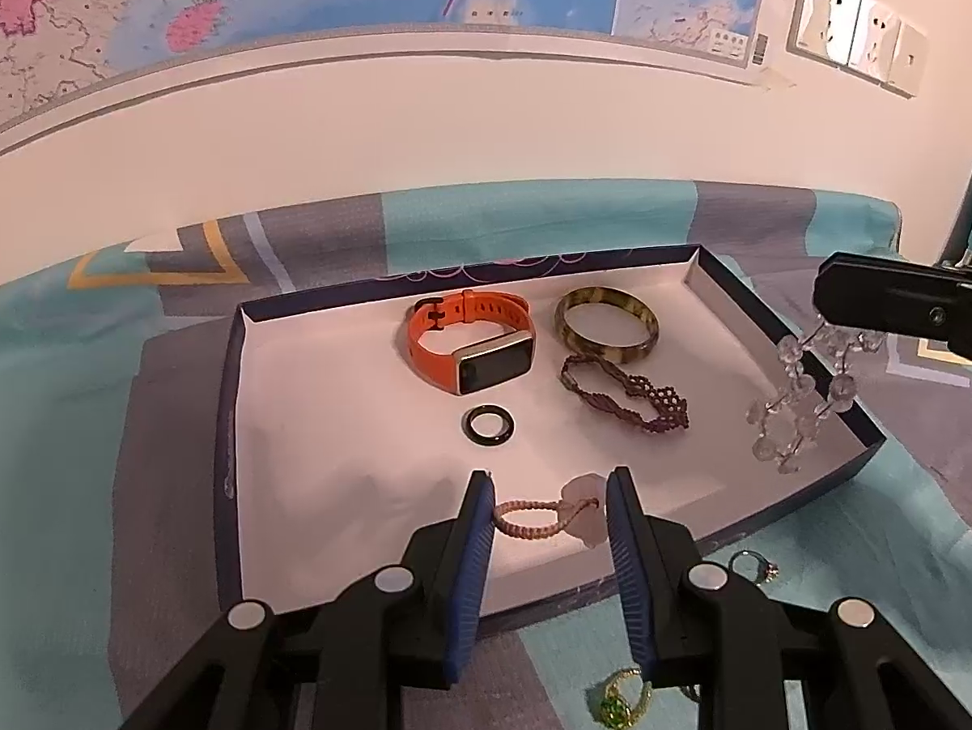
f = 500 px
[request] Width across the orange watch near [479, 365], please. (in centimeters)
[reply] Looks like 6.3 cm.
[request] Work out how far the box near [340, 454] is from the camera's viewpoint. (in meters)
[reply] I'd say 0.205 m.
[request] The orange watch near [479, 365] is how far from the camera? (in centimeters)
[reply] Roughly 23.4 cm.
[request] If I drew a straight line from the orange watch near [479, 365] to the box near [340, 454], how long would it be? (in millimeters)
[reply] I'd say 77 mm.
